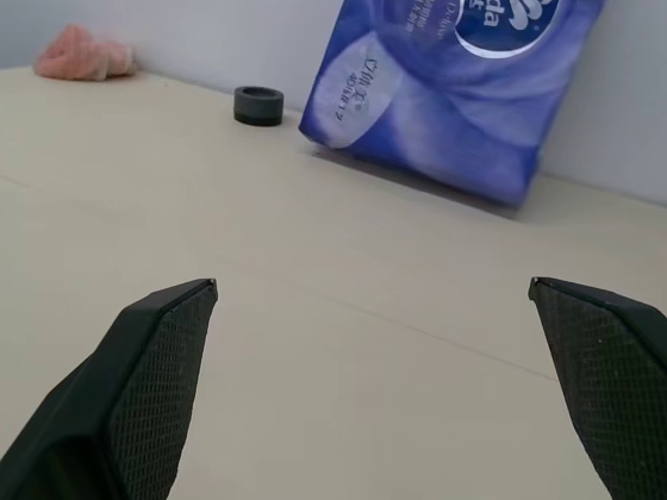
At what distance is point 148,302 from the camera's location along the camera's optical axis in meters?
0.081

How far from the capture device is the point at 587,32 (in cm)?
38.4

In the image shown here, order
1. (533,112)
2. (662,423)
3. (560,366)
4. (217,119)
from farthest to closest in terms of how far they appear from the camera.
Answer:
(217,119)
(533,112)
(560,366)
(662,423)

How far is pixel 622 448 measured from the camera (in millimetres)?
74

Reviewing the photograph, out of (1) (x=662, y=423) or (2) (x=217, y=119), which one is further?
(2) (x=217, y=119)

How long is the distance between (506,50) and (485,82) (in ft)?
0.100

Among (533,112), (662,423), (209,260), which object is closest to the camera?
(662,423)

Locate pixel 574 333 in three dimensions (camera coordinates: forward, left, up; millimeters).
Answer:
(88, -45, -16)

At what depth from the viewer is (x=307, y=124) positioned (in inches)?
19.06

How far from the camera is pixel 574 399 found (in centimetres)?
8.8

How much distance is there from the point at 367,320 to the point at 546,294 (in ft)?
0.594

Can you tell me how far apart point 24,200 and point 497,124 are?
1.257ft

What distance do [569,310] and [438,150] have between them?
0.377 m

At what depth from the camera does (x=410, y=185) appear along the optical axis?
48.9 centimetres

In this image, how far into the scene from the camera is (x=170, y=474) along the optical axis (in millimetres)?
76

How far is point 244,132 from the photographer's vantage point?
21.23 inches

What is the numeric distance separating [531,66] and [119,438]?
43.2cm

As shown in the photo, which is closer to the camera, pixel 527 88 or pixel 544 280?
pixel 544 280

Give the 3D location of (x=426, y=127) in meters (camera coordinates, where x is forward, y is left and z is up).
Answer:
(0.443, -0.088, 0.115)

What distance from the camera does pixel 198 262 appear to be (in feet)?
0.956

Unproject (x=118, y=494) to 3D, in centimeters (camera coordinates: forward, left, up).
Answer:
(6.0, 2.8, -3.2)

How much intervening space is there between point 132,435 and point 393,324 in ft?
0.730
